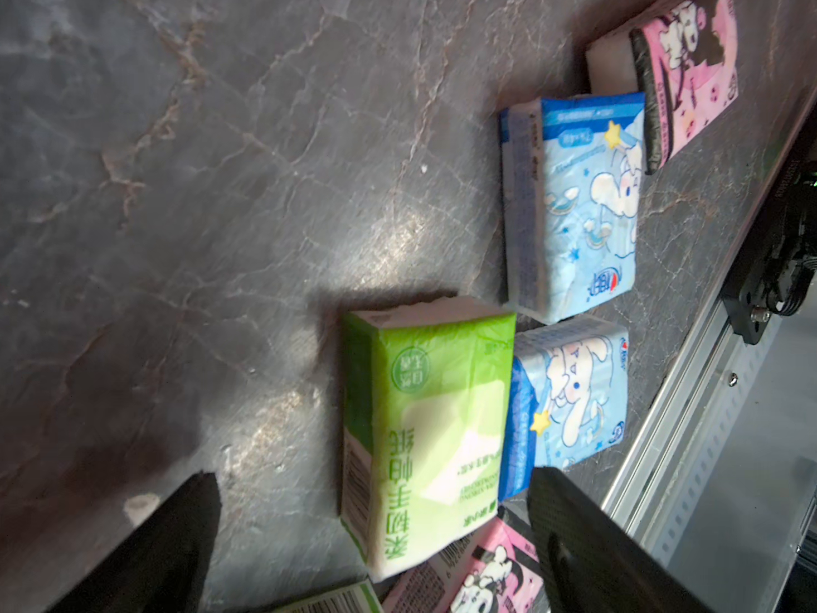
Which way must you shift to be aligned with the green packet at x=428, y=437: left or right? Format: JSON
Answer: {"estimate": "right"}
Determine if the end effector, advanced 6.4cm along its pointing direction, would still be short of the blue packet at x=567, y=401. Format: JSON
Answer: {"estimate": false}
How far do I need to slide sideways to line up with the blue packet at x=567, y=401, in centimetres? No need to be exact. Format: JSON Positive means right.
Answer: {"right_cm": 7}
